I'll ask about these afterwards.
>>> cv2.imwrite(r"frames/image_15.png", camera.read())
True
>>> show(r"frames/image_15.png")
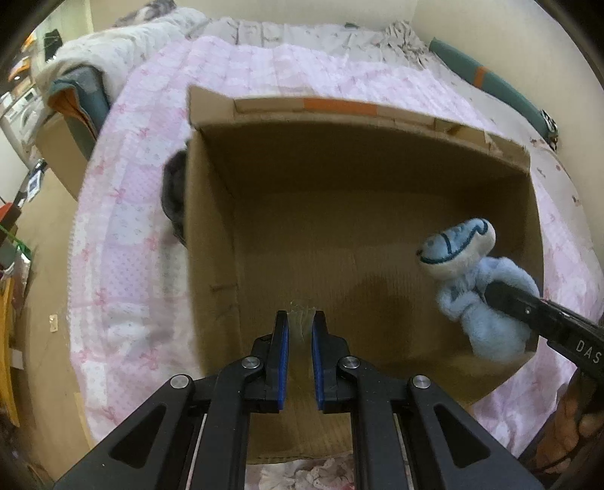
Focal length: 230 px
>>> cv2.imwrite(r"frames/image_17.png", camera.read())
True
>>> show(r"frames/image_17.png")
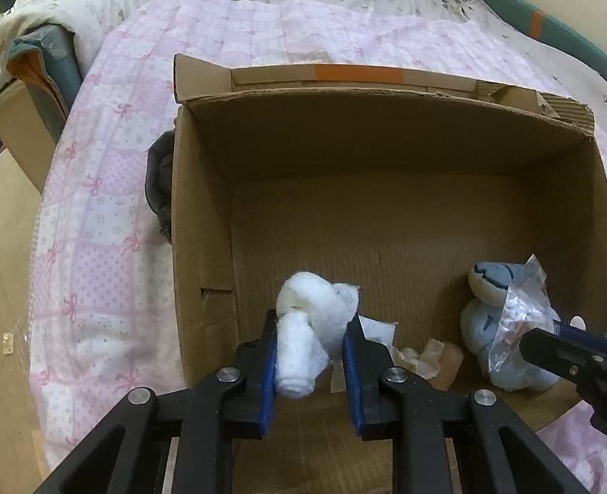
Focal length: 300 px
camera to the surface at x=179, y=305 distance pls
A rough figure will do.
roughly 10 cm
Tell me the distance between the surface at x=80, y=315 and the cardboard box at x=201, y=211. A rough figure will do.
roughly 17 cm
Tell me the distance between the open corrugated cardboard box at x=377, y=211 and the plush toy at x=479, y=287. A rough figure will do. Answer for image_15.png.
roughly 12 cm
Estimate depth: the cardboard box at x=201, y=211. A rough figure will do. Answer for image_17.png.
roughly 14 cm
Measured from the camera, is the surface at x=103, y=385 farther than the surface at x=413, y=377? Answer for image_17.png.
yes
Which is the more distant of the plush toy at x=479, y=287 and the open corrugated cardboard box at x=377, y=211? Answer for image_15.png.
the open corrugated cardboard box
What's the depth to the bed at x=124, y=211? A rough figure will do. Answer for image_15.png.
roughly 22 cm
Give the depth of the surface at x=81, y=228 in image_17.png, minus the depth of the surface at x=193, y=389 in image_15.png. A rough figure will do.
16 cm
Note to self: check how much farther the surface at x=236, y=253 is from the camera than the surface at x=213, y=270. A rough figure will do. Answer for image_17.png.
roughly 5 cm
